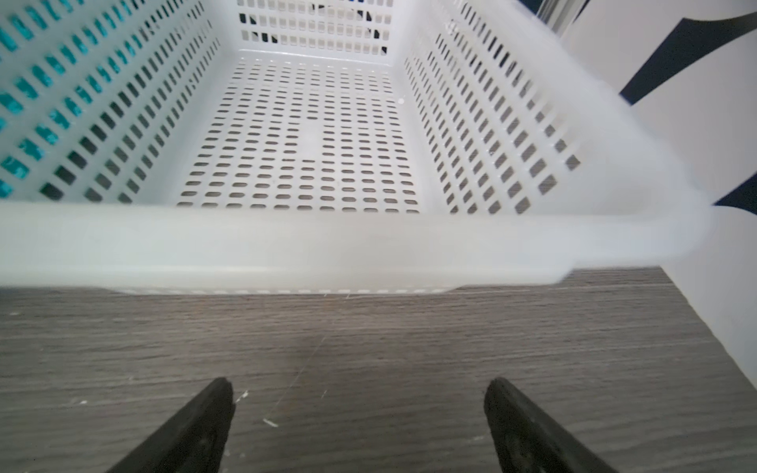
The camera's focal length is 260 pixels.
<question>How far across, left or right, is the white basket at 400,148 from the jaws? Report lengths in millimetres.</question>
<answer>I'd say 29 millimetres right.</answer>
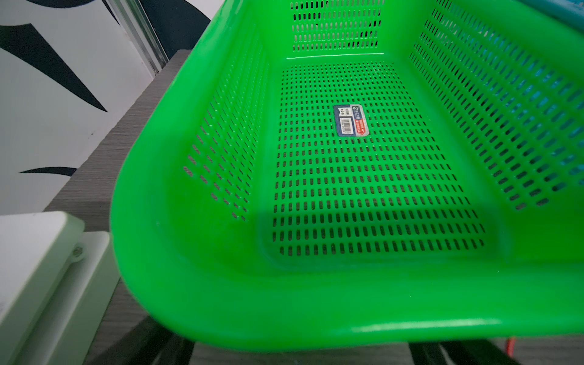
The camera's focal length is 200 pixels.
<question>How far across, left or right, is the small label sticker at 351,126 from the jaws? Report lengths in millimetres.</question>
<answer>I'd say 60 millimetres right.</answer>
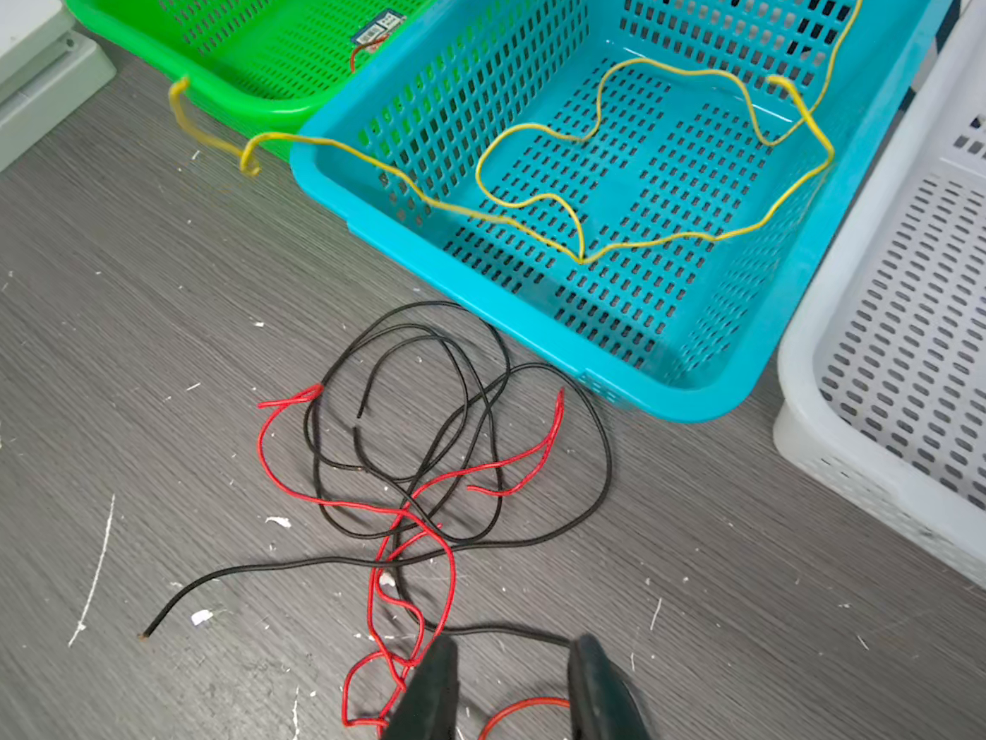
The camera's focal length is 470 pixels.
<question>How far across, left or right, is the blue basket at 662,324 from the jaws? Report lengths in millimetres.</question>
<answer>I'd say 92 millimetres right.</answer>
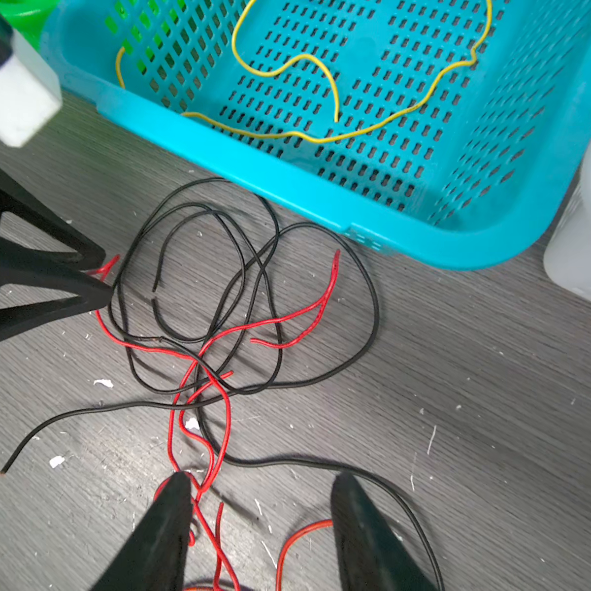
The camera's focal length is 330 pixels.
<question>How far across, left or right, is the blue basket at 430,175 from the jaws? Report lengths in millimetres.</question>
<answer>I'd say 110 millimetres right.</answer>
